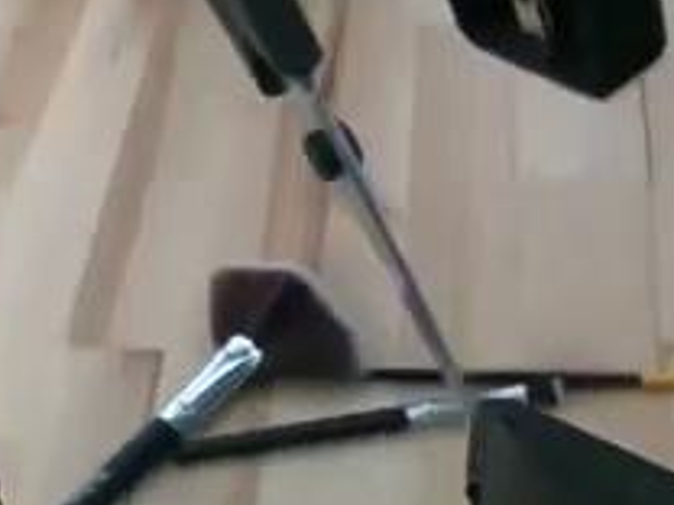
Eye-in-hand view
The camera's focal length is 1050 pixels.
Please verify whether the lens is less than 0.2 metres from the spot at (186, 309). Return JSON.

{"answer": false}

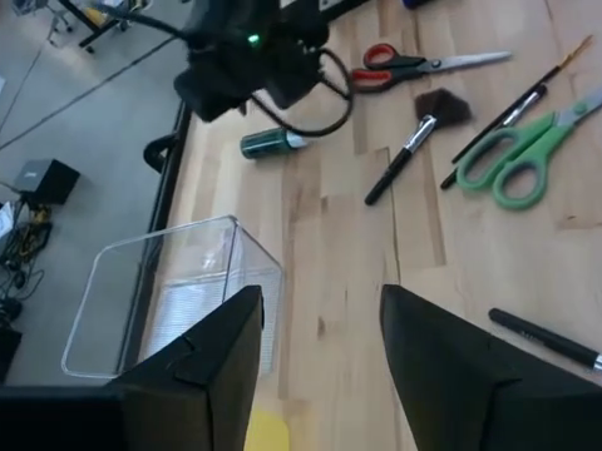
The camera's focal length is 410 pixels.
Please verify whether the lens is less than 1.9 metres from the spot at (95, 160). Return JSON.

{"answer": false}

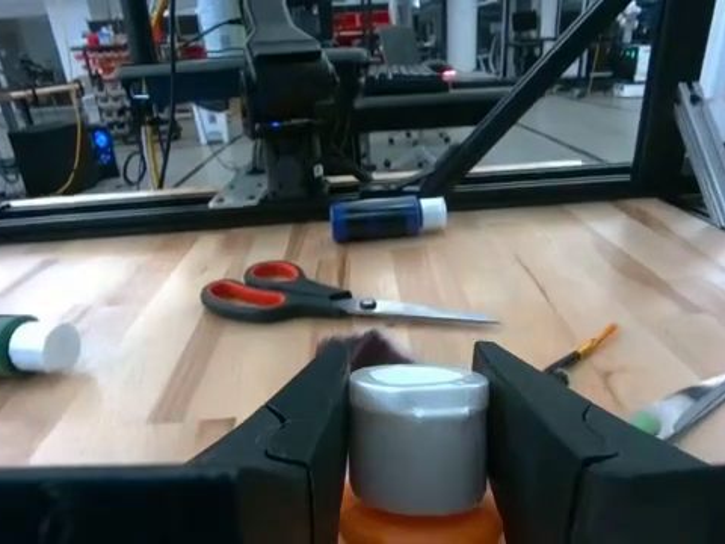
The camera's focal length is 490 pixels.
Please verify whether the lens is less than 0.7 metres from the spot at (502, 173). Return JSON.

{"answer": true}

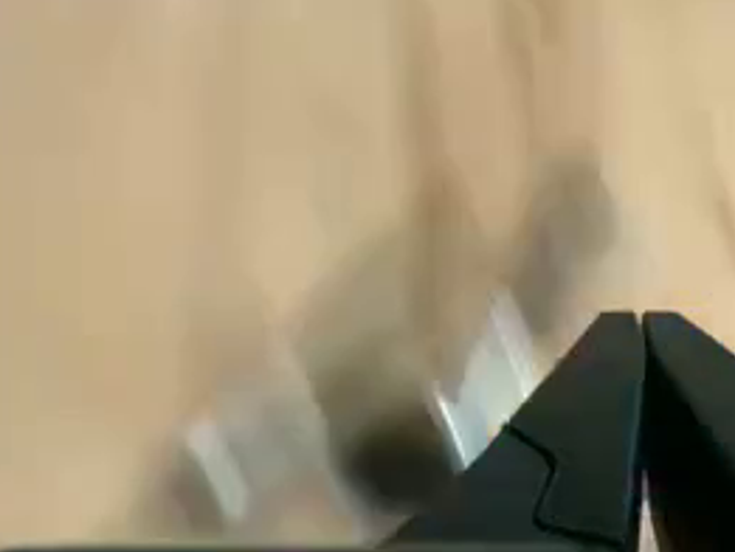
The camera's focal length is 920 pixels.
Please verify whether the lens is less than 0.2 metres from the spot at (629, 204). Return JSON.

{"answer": false}

